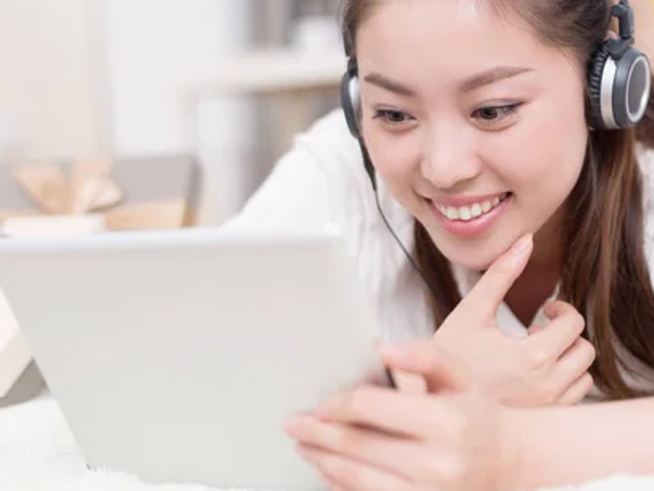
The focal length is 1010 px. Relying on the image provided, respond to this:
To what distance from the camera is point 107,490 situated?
26.4 inches

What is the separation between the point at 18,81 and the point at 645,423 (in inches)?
99.9

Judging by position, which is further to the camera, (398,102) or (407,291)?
(407,291)

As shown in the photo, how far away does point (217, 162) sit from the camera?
3533 millimetres

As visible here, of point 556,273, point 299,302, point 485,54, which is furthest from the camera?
point 556,273

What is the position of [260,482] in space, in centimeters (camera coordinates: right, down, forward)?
(-4, 16, 68)

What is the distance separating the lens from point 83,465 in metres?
0.73

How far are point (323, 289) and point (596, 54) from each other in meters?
0.43

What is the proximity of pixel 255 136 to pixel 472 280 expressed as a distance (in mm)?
2612

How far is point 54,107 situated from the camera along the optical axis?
299 cm

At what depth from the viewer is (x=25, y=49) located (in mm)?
2877

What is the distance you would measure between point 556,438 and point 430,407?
92 millimetres

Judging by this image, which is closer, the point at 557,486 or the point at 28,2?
the point at 557,486

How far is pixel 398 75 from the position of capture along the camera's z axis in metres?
0.79

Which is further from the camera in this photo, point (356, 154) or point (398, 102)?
point (356, 154)

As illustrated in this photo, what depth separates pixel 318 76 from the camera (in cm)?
252

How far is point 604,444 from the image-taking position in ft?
2.03

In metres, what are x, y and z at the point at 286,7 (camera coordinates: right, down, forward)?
(-0.14, -0.81, 3.42)

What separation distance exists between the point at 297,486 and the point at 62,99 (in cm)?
254

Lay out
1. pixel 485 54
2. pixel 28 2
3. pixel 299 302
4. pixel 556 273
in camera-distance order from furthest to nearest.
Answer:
pixel 28 2, pixel 556 273, pixel 485 54, pixel 299 302

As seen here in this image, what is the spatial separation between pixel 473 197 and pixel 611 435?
0.28 m

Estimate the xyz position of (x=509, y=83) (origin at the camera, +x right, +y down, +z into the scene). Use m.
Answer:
(0.14, -0.13, 0.79)

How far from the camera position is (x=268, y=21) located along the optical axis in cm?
343
